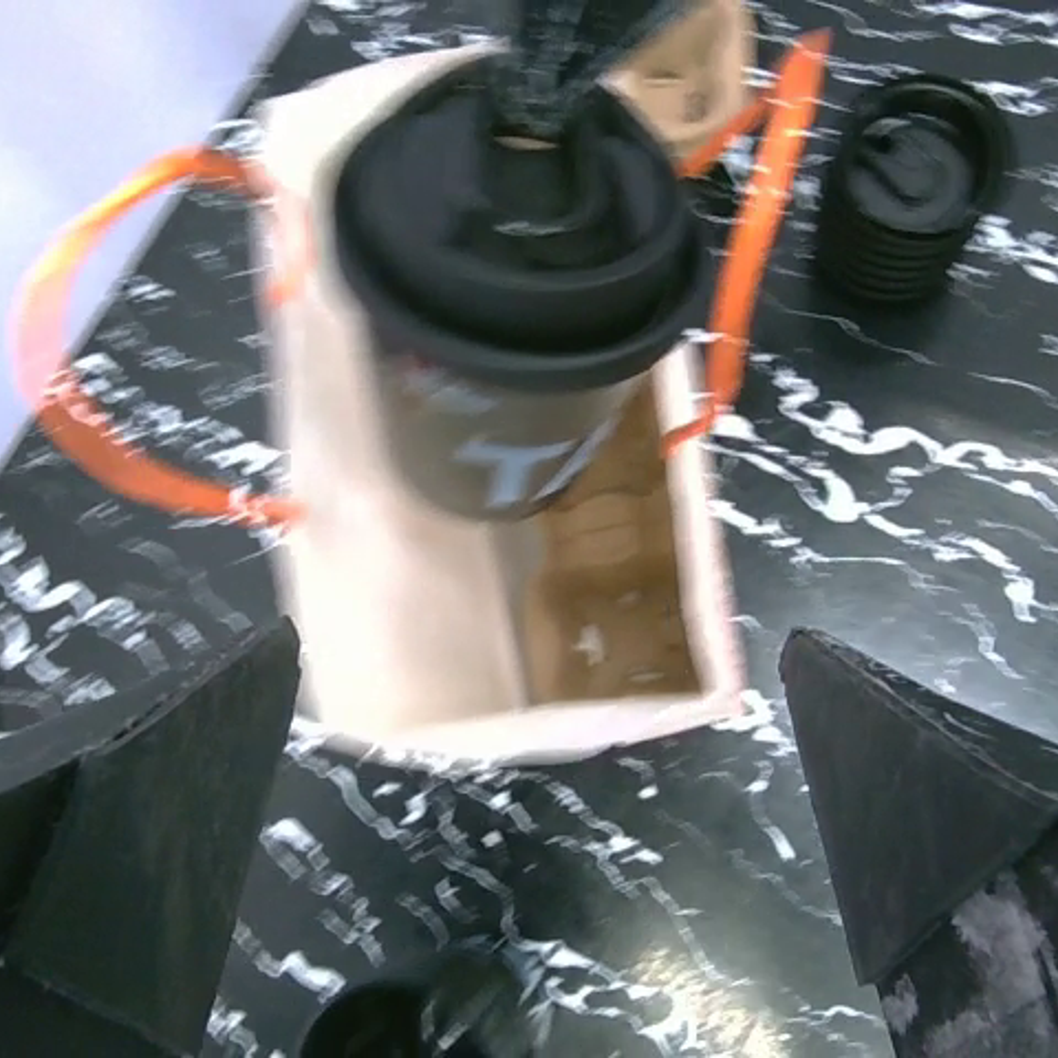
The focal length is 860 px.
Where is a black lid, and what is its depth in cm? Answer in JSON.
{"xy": [538, 265], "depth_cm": 17.3}
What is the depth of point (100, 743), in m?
0.089
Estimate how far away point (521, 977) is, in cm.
44.2
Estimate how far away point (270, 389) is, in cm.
57.5
